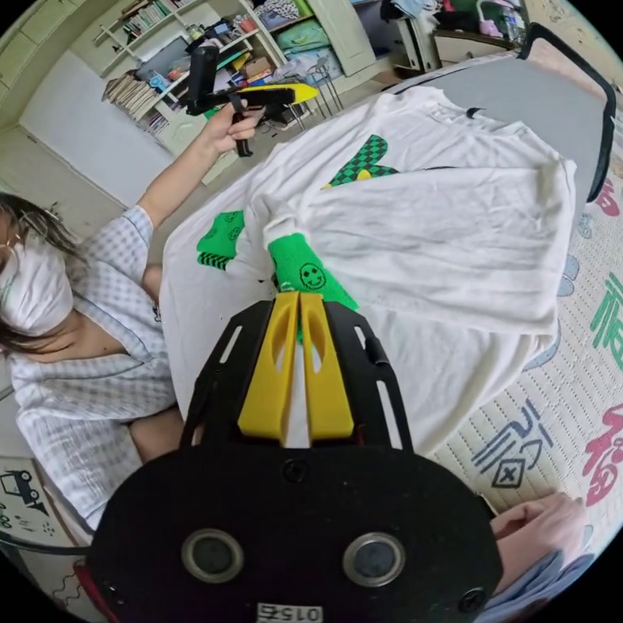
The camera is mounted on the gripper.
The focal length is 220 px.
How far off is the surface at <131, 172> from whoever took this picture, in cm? 190.6 cm
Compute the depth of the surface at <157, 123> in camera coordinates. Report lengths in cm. 138.3 cm
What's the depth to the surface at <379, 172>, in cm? 33.8 cm
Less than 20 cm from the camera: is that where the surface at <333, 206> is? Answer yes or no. no
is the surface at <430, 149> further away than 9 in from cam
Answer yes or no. yes
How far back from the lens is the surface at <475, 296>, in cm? 21.4 cm
